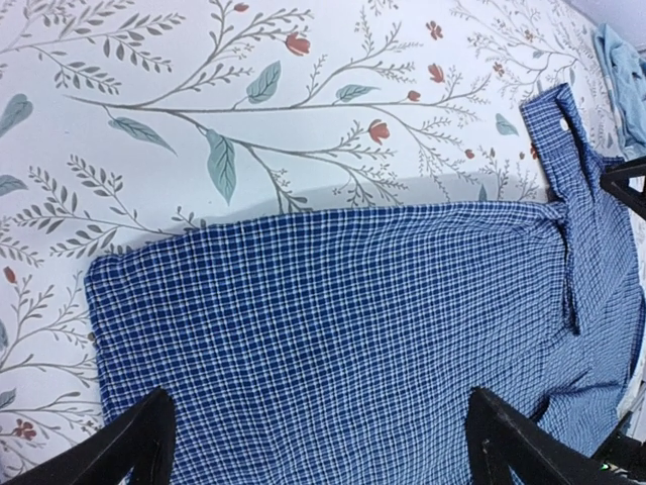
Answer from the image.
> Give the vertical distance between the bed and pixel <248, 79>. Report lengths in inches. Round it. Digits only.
0
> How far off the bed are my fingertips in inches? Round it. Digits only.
4
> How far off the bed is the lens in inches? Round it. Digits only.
7
